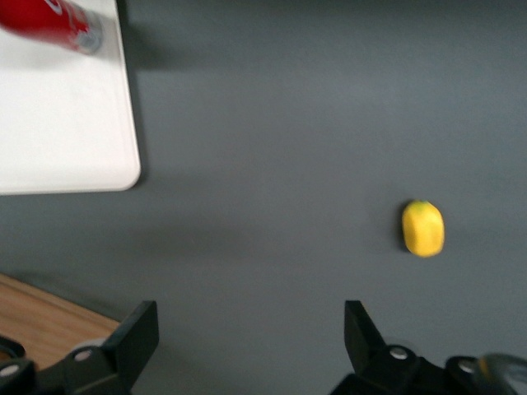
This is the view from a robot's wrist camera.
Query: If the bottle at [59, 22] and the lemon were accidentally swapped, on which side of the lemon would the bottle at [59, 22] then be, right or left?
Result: Right
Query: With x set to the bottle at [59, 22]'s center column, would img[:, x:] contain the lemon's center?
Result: Yes
